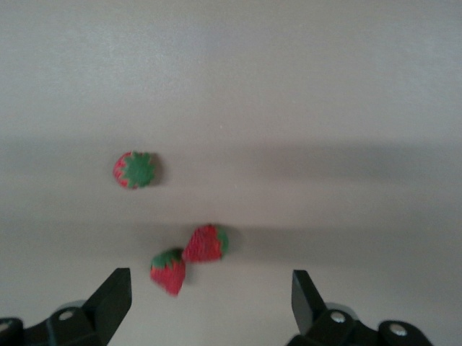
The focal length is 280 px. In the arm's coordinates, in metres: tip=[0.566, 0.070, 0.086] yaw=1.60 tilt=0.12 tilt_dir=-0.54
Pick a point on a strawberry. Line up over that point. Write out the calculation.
Strawberry: pixel (207, 245)
Spot straight below the gripper: (225, 219)
Offset right in the image ≈ -0.014 m
Offset up in the image ≈ -0.015 m
Image right, in the arm's axes = (cos(yaw), sin(yaw)) = (cos(1.60), sin(1.60)) = (-0.029, 1.000)
Image up, in the arm's axes = (-sin(yaw), cos(yaw)) = (-1.000, -0.029)
Move = offset right * image right + offset up * image up = -0.014 * (-0.029, 1.000) + (-0.015) * (-1.000, -0.029) = (0.015, -0.014) m
New position = tip + move = (0.566, 0.070) + (0.015, -0.014) = (0.581, 0.056) m
Length of the move = sqrt(0.015^2 + (-0.014)^2) = 0.021 m
Already lined up (within 0.02 m)? 0.021 >= 0.02, so no
